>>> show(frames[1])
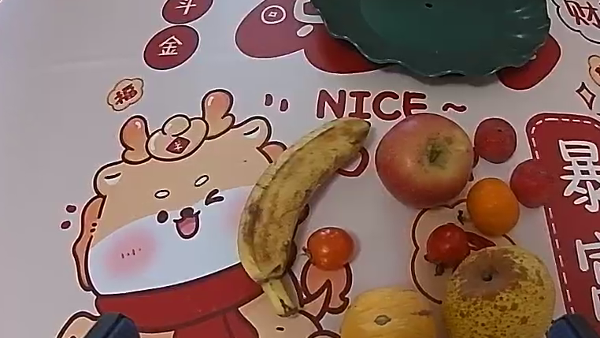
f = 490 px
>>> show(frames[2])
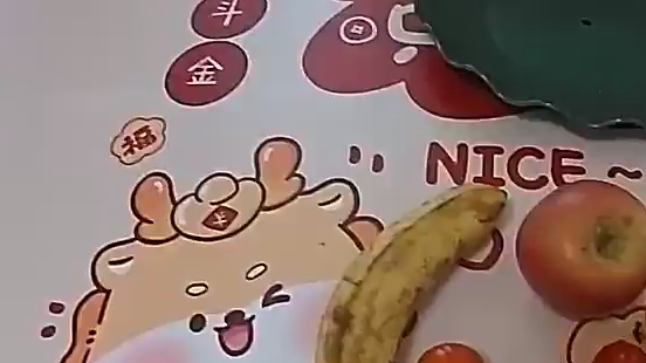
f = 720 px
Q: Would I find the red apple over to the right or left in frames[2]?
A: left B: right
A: B: right
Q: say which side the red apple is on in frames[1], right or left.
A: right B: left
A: A: right
